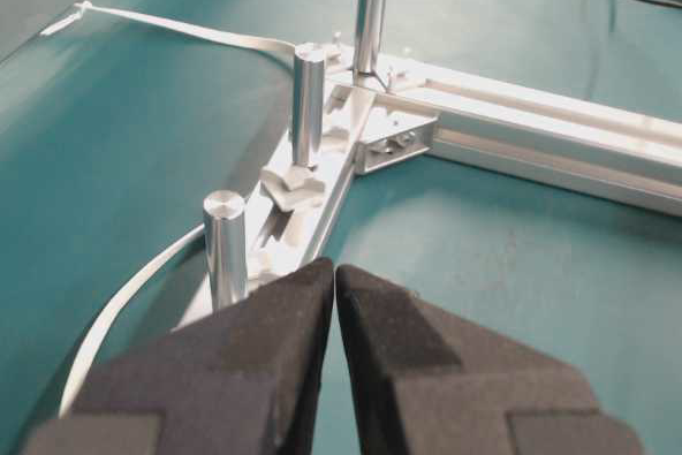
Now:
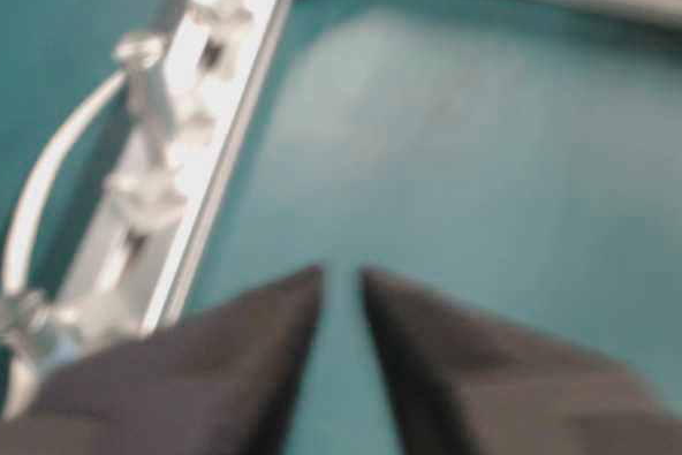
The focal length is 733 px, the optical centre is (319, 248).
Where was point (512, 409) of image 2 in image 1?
on the gripper
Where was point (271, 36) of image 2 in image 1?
[332, 208]
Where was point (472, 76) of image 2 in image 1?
[523, 259]
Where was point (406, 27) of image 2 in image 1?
[458, 210]
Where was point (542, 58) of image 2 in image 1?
[589, 246]
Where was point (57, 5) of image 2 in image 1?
[132, 169]
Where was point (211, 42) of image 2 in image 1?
[279, 208]
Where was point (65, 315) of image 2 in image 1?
out of view
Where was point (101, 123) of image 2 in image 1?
[164, 278]
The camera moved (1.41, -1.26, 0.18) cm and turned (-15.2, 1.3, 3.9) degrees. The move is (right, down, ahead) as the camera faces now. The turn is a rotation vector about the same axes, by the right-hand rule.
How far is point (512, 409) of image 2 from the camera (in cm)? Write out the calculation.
Match in image 1: it moves with the camera, so can't triangulate
Depth by eye: about 7.9 cm
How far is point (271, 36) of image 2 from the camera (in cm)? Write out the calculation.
Match in image 1: (332, 208)
Lens distortion: small
Corrected for the turn = (332, 208) rotated by (15.2, -1.3, -3.9) degrees = (306, 5)
Shift in x = 306 - 271 = 35 px
Pixels from centre = 306 - 319 = -13 px
Depth = (focal length * move right - pixels from centre * move ahead) / shift = (733 * 1.41 - (-13) * 0.18) / 35 = (1033.53 - (-2.34)) / 35 = 1035.87 / 35 = 29.6 cm
